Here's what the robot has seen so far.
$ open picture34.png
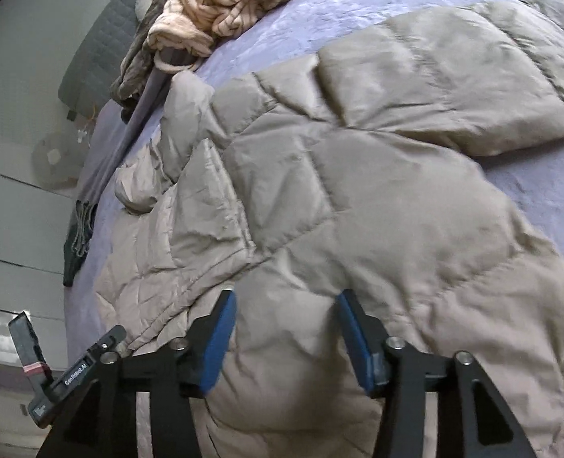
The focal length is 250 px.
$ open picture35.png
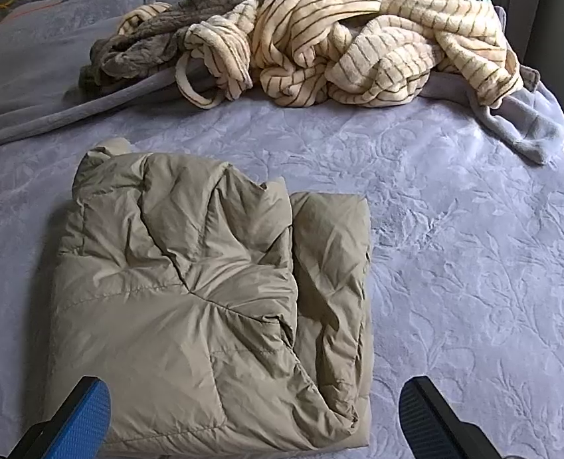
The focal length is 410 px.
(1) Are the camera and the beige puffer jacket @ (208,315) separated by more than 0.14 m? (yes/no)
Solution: Yes.
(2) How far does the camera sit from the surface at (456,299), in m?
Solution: Around 0.399 m.
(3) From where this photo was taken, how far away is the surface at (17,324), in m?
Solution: Around 0.426 m.
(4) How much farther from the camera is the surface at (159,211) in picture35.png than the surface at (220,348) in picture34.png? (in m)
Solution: 0.268 m.
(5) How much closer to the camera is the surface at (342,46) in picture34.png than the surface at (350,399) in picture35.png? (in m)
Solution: 0.116 m.
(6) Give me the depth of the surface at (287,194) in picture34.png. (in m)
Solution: Around 0.156 m.
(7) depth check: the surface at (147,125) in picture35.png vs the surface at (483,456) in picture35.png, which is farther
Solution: The surface at (147,125) in picture35.png.
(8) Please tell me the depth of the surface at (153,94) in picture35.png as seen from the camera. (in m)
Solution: Around 0.678 m.
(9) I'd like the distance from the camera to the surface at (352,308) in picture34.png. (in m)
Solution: Around 0.099 m.
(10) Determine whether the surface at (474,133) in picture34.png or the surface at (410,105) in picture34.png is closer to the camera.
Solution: The surface at (474,133) in picture34.png.
